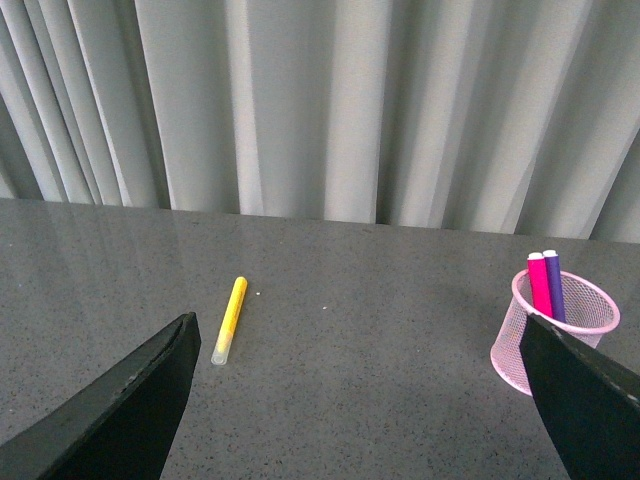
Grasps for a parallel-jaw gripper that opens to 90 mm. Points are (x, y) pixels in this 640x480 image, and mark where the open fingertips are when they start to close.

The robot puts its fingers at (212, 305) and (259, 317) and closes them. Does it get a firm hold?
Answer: Yes

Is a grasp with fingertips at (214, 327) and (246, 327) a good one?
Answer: Yes

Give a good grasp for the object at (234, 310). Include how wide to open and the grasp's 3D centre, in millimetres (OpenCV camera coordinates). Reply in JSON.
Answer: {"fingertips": [[218, 317], [248, 318]], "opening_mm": 35, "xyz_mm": [-99, 83, 459]}

